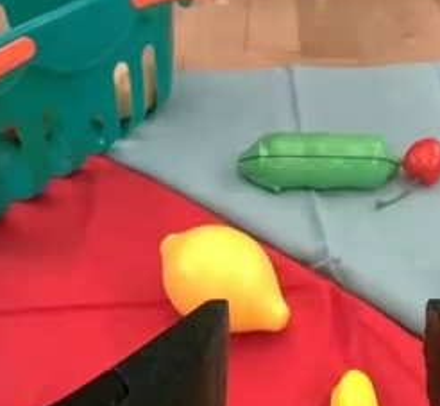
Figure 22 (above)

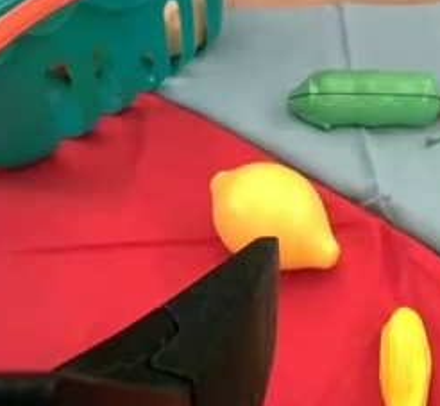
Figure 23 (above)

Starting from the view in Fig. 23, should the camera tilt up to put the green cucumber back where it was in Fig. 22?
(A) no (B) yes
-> (B) yes
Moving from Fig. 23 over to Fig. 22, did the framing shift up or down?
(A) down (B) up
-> (B) up
